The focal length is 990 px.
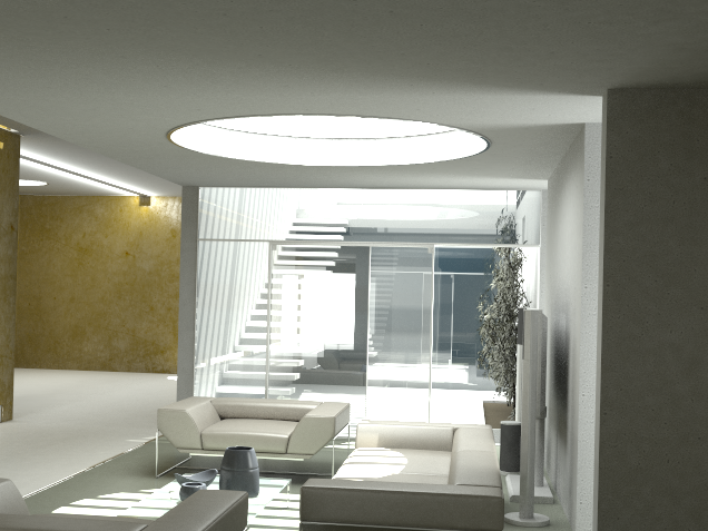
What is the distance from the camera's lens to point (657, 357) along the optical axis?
5378 millimetres

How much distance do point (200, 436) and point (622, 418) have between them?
12.4ft

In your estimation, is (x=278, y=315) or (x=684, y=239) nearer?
(x=684, y=239)

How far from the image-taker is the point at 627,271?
5413 mm

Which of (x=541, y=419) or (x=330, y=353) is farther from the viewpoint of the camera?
(x=330, y=353)

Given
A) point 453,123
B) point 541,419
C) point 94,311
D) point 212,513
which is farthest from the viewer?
point 94,311

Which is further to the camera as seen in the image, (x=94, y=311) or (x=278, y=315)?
(x=94, y=311)

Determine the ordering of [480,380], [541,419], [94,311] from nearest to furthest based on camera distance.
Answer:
[541,419], [480,380], [94,311]

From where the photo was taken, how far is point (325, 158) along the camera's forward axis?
28.9 ft

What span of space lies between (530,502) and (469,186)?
14.1ft

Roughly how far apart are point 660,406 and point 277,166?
4668 mm

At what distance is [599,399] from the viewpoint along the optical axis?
5436 millimetres

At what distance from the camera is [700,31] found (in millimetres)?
4280

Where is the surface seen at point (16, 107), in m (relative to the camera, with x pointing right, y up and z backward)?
(-2.19, 1.02, -6.37)

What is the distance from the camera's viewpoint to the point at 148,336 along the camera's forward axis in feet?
59.9

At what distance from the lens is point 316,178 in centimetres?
992

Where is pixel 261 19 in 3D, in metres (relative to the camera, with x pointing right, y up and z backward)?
(-0.40, 1.05, -4.21)

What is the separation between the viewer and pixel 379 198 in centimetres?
1064

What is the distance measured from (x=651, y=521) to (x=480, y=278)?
11271 millimetres

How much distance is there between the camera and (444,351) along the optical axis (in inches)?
653

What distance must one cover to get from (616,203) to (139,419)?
7.71 metres

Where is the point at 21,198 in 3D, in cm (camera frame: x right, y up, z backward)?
(-632, 127, -1864)

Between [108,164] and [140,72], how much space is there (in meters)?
8.89
